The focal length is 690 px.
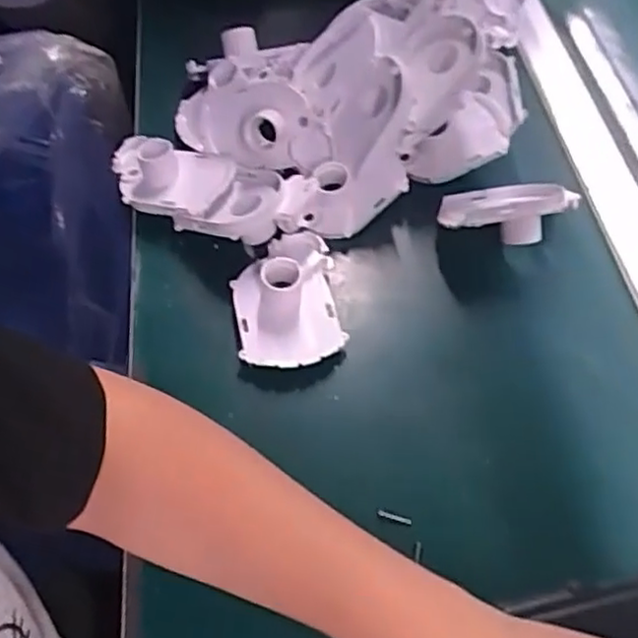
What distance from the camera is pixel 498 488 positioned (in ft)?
1.469

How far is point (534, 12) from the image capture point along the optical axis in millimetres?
831

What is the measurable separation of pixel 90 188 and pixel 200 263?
31.9cm

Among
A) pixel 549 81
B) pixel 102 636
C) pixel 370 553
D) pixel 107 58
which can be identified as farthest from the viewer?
pixel 549 81

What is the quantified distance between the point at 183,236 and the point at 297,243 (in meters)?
0.083

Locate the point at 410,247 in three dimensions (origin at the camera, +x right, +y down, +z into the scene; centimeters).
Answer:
(6.7, -5.3, 51.6)

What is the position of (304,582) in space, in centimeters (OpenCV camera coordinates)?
(-0.7, 12.2, 32.6)

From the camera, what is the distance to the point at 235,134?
0.505 metres

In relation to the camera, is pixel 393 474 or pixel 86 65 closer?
pixel 393 474

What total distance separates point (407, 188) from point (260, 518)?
0.275 m

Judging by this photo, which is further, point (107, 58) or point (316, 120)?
point (107, 58)

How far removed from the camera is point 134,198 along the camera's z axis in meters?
0.498

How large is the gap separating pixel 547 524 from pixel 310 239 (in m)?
0.243

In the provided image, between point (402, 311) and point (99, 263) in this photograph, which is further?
point (99, 263)

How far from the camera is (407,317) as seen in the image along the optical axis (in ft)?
1.550

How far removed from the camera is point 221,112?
0.518 metres

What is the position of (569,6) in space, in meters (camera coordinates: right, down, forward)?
(0.441, -0.551, 1.231)

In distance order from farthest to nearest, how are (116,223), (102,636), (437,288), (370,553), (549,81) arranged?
1. (549,81)
2. (116,223)
3. (102,636)
4. (437,288)
5. (370,553)

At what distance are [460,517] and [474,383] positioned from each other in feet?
0.275

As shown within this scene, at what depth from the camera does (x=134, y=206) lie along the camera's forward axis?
50.1 cm

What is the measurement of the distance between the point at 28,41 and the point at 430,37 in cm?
48.7

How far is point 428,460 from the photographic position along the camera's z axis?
0.440 meters

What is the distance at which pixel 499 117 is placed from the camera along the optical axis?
0.532 meters
